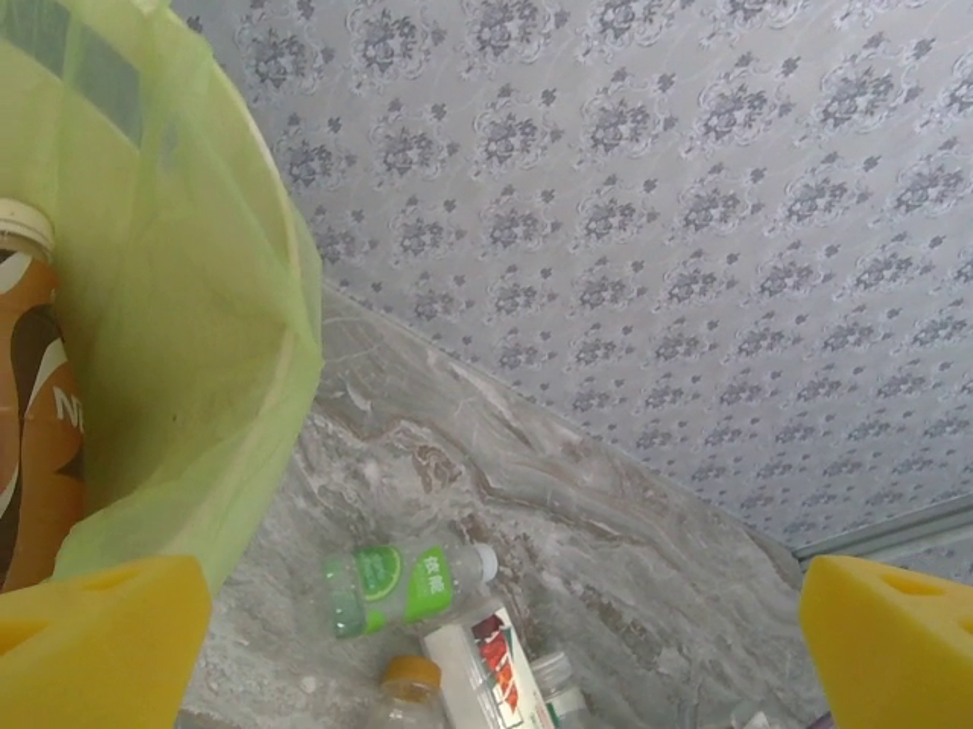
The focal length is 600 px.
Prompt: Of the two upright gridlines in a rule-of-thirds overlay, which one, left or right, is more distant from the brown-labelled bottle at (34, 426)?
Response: Right.

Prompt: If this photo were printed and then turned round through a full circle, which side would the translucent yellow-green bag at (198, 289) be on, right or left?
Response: Left.

